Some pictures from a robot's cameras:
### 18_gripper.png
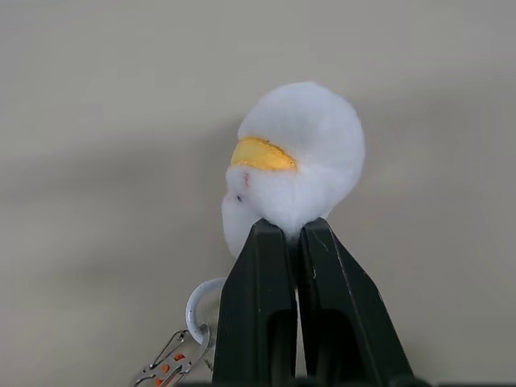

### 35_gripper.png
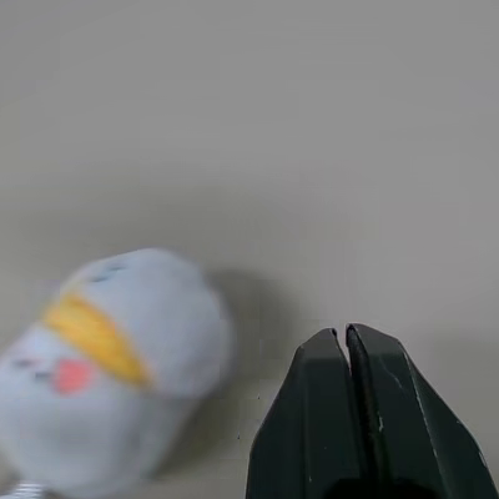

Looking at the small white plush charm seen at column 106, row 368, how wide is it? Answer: 0.049 m
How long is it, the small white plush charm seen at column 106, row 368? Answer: 0.071 m
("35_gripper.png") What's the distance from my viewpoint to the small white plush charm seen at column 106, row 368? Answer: 0.124 m
